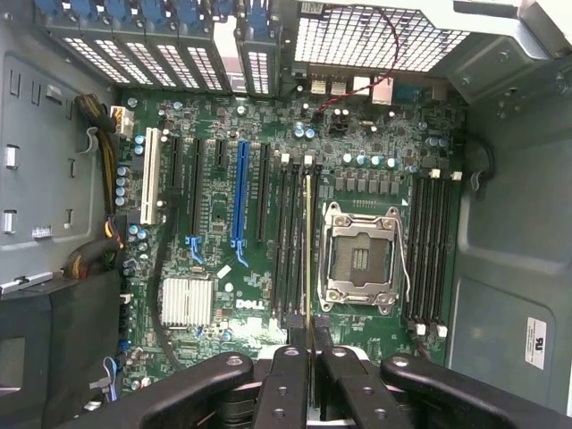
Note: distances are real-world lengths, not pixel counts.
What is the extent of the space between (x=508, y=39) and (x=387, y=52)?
0.270ft

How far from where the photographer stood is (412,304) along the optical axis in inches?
13.13

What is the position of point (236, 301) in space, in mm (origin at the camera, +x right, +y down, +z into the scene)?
(-46, 78, 332)

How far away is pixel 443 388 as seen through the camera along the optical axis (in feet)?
0.290

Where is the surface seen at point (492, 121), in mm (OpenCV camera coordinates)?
(175, -81, 293)

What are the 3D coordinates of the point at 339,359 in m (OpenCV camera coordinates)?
(0.017, 0.043, 0.107)

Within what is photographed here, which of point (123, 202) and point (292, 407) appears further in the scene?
point (123, 202)

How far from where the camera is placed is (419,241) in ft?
1.088

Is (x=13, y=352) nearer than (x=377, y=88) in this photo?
Yes

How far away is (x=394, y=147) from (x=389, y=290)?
0.443 ft

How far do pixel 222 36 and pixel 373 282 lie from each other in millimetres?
241

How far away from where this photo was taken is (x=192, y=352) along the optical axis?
0.332m

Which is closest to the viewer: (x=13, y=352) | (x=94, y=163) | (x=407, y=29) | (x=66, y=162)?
(x=13, y=352)

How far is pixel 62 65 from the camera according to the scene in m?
0.245

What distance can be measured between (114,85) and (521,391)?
40.4 cm

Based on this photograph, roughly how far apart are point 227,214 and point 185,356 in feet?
0.459

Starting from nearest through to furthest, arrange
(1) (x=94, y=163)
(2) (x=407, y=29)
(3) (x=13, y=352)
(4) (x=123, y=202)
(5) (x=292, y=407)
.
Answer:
(5) (x=292, y=407)
(3) (x=13, y=352)
(2) (x=407, y=29)
(1) (x=94, y=163)
(4) (x=123, y=202)

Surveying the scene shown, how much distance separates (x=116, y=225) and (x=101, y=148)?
0.068 metres

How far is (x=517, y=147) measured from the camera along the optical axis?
10.35 inches

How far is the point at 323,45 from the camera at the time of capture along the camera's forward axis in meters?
0.257

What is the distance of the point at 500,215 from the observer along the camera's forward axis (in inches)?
11.08

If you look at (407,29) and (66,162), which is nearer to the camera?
(407,29)

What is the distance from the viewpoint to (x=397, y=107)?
0.331 meters
